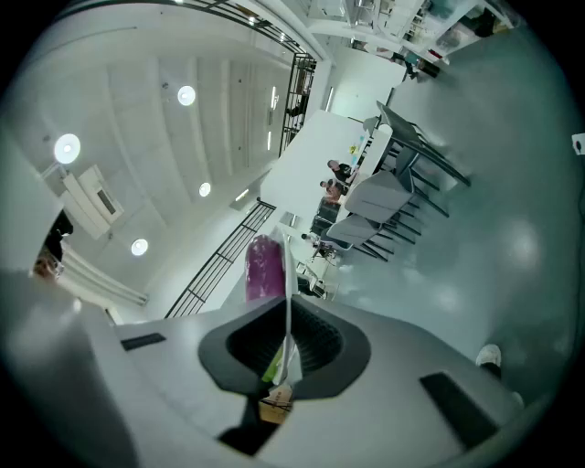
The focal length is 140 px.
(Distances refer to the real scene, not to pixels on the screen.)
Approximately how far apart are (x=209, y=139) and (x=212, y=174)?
1722 millimetres

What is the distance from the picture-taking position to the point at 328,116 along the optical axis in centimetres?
312.0

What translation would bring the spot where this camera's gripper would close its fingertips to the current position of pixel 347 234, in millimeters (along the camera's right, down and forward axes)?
(575, -24, 1219)

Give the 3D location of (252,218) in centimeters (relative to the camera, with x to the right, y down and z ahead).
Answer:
(-172.4, -61.5, 611.0)

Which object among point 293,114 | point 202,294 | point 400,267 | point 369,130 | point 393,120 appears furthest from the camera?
point 293,114

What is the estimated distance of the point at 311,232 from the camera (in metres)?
5.379

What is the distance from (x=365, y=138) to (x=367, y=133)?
3.46 inches

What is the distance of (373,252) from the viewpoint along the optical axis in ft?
4.935

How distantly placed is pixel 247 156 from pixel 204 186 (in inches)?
172.37

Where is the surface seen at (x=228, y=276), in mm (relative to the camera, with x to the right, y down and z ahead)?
(-2118, 1515, 4321)

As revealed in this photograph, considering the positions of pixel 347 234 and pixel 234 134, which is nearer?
pixel 347 234

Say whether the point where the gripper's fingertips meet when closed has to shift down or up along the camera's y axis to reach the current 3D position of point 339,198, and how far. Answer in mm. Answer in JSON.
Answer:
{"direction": "up", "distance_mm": 471}

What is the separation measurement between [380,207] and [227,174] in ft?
26.429

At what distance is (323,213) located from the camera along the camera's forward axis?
15.426ft

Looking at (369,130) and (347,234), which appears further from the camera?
(369,130)

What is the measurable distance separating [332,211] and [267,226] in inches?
107.85

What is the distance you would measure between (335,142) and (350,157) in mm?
631

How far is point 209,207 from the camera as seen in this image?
5992mm

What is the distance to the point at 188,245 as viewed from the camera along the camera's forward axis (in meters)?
4.731

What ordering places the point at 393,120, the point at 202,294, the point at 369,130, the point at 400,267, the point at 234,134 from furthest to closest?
the point at 234,134 → the point at 202,294 → the point at 369,130 → the point at 400,267 → the point at 393,120

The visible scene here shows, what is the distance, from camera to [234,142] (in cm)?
626.0

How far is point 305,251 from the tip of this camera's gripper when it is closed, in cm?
572.4

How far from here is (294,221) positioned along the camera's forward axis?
693.9 cm

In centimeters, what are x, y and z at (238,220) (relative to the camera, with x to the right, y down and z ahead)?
(-233.6, -48.1, 589.8)

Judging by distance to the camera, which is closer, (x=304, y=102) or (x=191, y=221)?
(x=304, y=102)

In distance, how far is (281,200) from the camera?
240.59 inches

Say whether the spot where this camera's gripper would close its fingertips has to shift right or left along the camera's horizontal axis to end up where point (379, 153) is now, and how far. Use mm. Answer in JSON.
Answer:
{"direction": "right", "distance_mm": 677}
